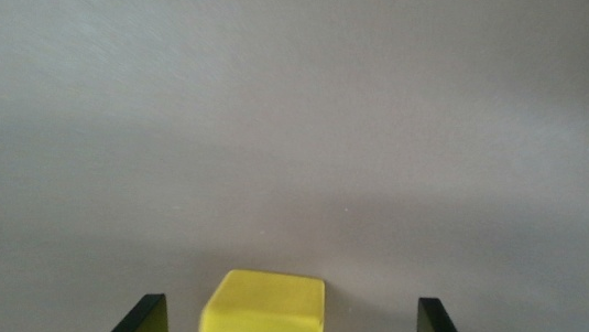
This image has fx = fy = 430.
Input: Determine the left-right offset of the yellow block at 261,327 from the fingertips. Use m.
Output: That's 0.014 m to the left.
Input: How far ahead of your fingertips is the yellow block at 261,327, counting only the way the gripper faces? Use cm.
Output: 0.6 cm more.
